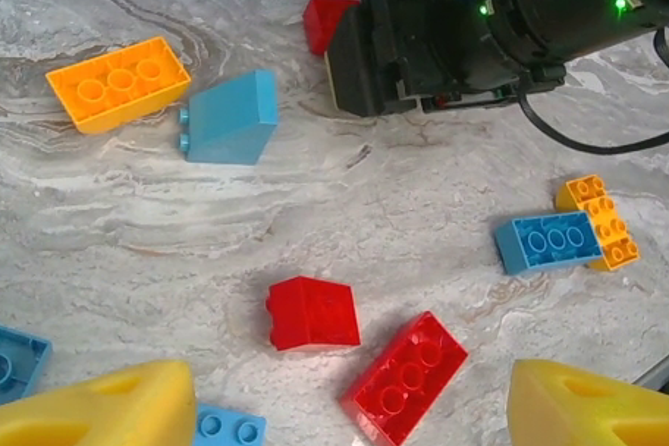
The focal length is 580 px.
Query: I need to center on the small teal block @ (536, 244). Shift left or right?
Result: right
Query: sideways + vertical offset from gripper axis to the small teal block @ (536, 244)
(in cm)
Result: right: 11.5; down: 12.0
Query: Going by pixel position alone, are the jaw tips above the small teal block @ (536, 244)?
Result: no
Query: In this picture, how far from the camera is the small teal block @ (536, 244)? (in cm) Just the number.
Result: 35.5
